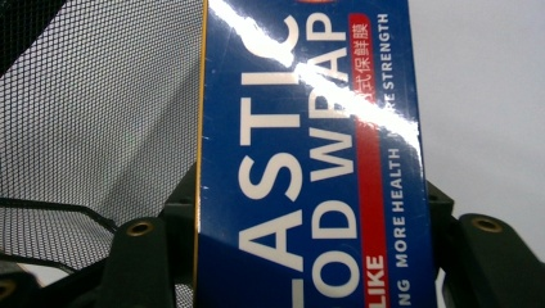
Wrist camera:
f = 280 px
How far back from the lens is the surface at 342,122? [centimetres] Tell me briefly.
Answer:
In camera coordinates, the surface at 342,122 has a depth of 7.2 cm.
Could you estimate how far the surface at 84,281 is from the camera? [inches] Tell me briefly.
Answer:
In this image, the depth of the surface at 84,281 is roughly 2.5 in.
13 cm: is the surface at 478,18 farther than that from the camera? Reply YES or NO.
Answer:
YES
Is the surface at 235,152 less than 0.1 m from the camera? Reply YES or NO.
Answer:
YES
